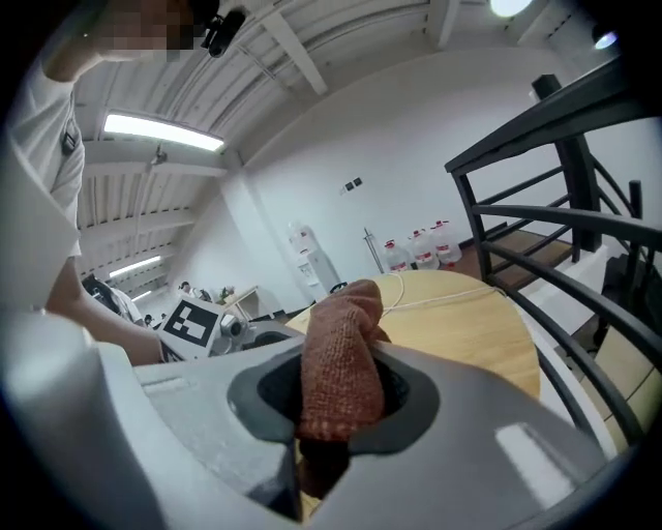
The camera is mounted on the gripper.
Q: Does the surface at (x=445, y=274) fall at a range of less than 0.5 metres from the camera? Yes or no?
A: Yes.
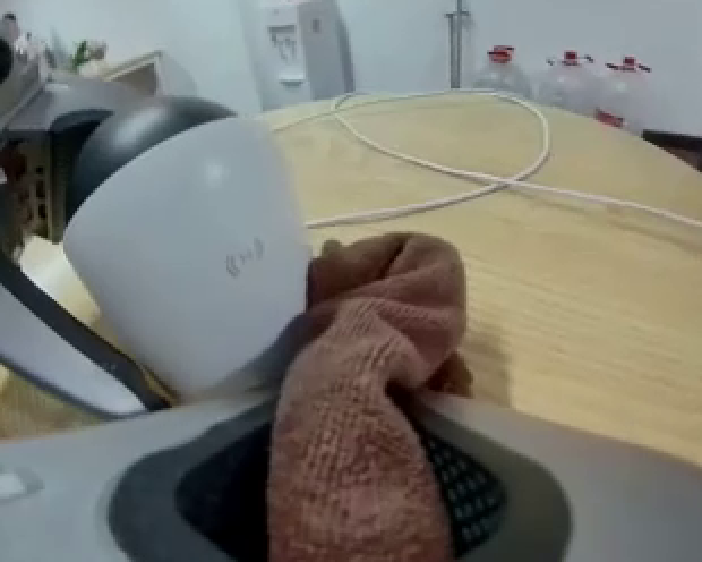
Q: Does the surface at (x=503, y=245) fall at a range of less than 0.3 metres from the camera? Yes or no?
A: Yes.
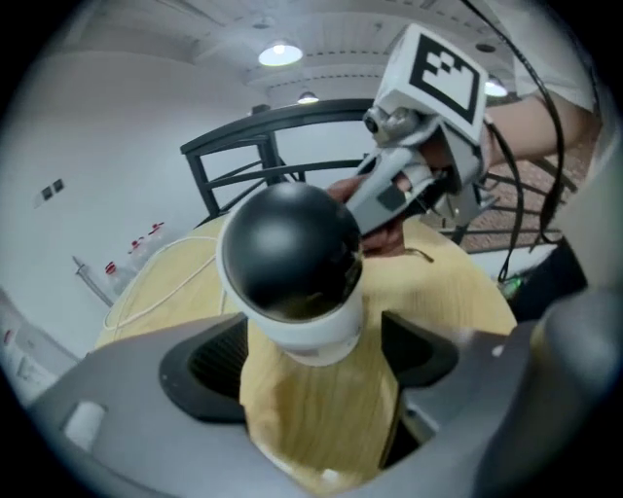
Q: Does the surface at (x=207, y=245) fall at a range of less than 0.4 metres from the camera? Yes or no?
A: Yes.
